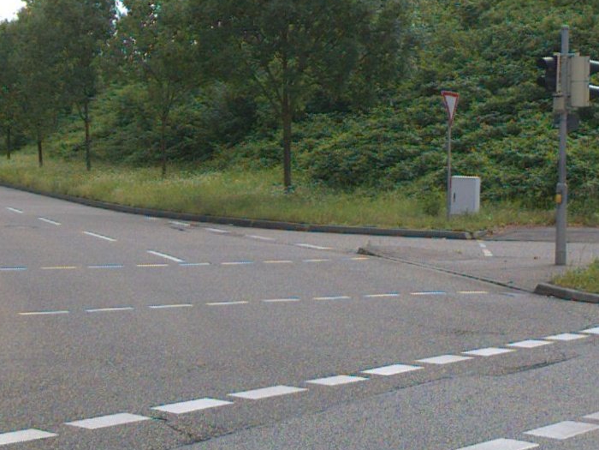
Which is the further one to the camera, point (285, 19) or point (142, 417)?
point (285, 19)

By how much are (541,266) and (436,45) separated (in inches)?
1075

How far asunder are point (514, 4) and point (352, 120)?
6.68 metres

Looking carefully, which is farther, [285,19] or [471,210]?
[285,19]

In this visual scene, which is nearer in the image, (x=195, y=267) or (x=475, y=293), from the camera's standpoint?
(x=475, y=293)

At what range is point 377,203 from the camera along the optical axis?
3286 cm

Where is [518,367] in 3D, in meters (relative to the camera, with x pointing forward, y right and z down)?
(10.31, 1.62, 1.00)

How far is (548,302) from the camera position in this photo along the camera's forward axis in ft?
50.3

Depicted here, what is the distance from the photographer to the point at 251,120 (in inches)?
2195

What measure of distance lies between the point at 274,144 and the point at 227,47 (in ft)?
38.5

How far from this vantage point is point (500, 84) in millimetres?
42044

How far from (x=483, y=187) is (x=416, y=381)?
25.6 meters

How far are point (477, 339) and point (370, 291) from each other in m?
4.31

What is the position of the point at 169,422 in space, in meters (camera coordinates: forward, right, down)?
(8.27, -0.77, 1.11)

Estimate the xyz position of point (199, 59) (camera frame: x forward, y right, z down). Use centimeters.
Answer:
(3891, -282, -446)

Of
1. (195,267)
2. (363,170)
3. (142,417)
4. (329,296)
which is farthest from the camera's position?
(363,170)

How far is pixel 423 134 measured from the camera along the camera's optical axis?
1597 inches

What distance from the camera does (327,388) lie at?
9364mm

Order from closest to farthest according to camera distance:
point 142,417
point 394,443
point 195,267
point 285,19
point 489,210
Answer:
point 394,443 < point 142,417 < point 195,267 < point 489,210 < point 285,19

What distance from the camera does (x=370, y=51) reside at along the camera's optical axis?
38.1 metres

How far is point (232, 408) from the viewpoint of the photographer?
849cm

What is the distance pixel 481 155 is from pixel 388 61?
12.4ft

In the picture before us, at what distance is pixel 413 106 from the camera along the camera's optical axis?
4227 centimetres
